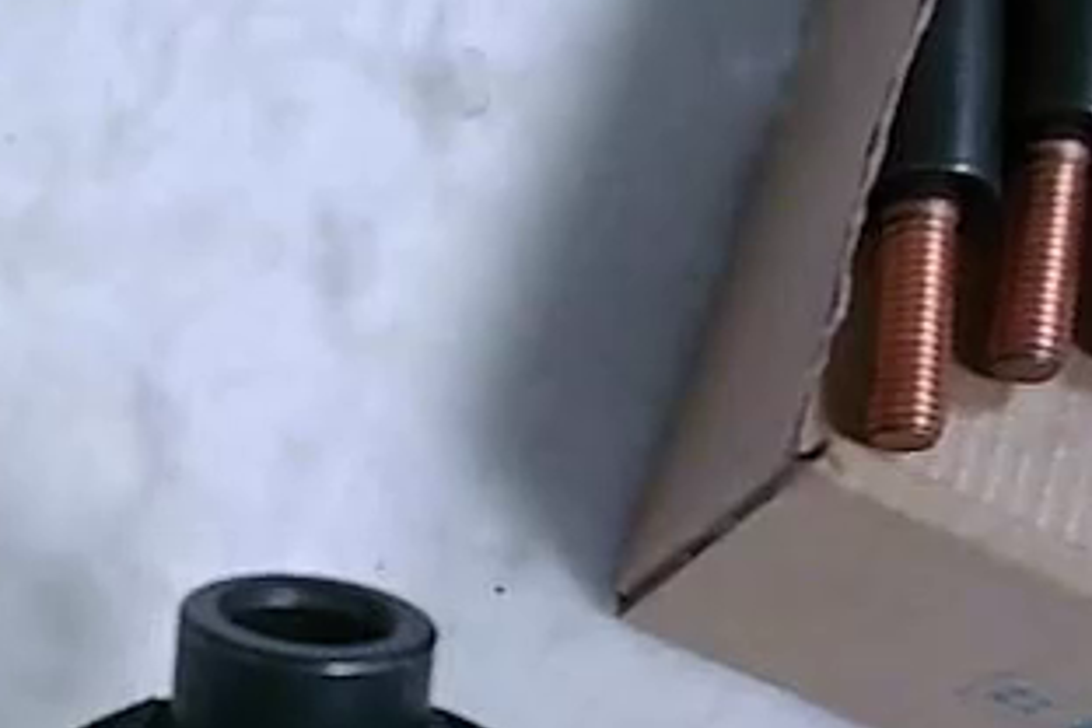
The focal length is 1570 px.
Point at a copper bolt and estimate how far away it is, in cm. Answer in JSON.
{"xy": [1044, 218], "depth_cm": 19.6}
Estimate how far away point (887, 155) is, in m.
0.192
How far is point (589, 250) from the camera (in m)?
0.209
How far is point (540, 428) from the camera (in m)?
0.198
